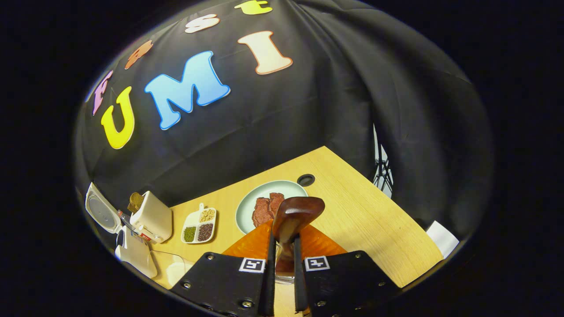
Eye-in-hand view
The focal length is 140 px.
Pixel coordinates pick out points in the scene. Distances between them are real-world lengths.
The distance separating the spot at [353, 99] and the spot at [216, 75] is roughly 22.6 inches.
Out of the wooden spoon seen at [296, 213] and the spot at [303, 177], closest to the camera is the wooden spoon seen at [296, 213].
Looking through the camera, the spot at [216, 75] is about 16.3 inches away.
The real-world distance between the wooden spoon seen at [296, 213] and the spot at [303, 177] is approximately 14.0 inches.
Depth comparison of the spot at [186, 215] and the spot at [353, 99]: the farther is the spot at [353, 99].
The image puts the spot at [354, 89] at a depth of 18.6 inches.
Relative to the camera, the spot at [307, 105] sits at a depth of 21.6 inches.
